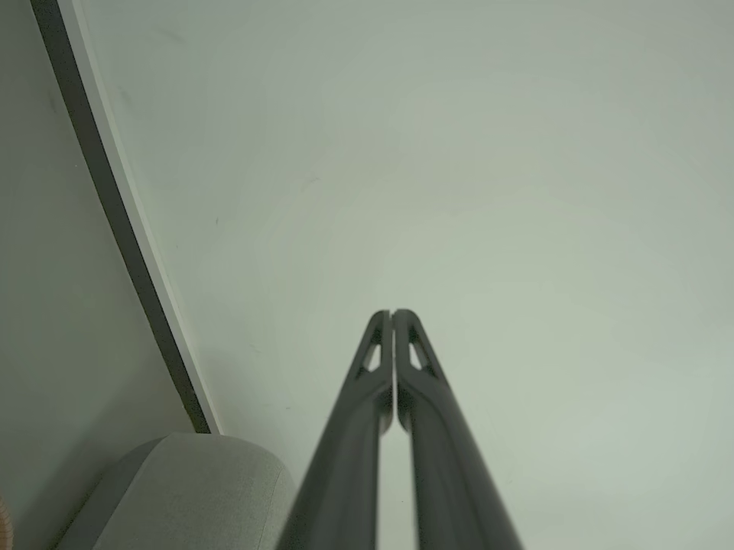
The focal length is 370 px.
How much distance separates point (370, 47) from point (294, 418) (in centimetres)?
80.0

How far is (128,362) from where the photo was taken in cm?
72.6

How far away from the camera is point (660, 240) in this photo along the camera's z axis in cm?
63.5

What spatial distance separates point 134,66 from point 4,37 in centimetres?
15.3

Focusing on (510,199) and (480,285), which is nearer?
(510,199)

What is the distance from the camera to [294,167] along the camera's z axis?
2.033ft

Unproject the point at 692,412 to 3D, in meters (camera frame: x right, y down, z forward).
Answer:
(0.787, 0.333, 0.827)

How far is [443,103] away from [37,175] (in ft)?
1.96

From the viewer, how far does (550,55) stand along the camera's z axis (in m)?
0.52

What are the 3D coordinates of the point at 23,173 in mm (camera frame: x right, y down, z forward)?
(-475, -140, 522)

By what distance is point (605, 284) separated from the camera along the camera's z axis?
27.02 inches

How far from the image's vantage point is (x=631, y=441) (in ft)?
2.91

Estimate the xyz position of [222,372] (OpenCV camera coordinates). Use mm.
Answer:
(-329, 224, 856)

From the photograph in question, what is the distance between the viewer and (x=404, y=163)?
60.4cm

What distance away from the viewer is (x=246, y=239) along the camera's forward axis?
2.256 ft

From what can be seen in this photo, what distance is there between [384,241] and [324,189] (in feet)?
0.45

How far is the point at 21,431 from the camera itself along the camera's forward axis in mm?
506

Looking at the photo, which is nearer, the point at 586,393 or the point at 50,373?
the point at 50,373

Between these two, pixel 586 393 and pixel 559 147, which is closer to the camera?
pixel 559 147

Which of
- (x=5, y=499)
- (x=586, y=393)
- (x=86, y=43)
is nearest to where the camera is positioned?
(x=5, y=499)

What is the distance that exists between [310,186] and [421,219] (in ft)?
0.64

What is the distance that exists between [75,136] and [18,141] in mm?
104

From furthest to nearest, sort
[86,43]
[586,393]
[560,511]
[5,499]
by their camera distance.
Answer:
[560,511], [586,393], [86,43], [5,499]
